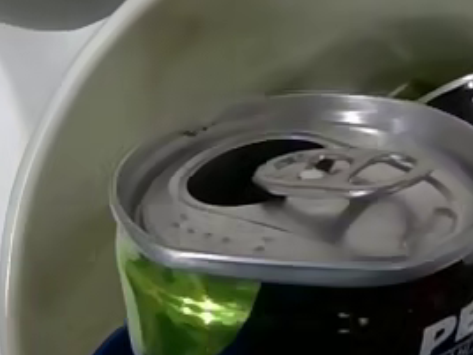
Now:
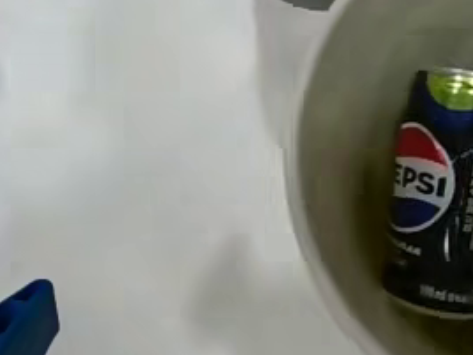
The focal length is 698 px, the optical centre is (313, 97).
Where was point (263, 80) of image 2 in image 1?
[39, 134]
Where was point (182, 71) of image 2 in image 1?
out of view
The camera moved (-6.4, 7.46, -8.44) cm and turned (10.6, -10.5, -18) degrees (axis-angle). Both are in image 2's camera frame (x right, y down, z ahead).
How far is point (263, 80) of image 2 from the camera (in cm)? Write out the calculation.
In image 1: (39, 134)
Lens distortion: small
Without the rotation = (39, 134) rotated by (-10.6, 10.5, 18) degrees = (156, 194)
Disparity in y = 194 − 80 = 114 px
Pixels from centre = 194 − 97 = 97 px
Depth = (focal length × move down − pixels from centre × move ahead) / disparity = (698 × 7.46 − 97 × (-8.44)) / 114 = (5207.08 − (-818.68)) / 114 = 6025.76 / 114 = 52.9 cm
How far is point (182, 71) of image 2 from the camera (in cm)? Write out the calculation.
In image 1: out of view, so can't triangulate
Estimated depth ≈ 54.9 cm
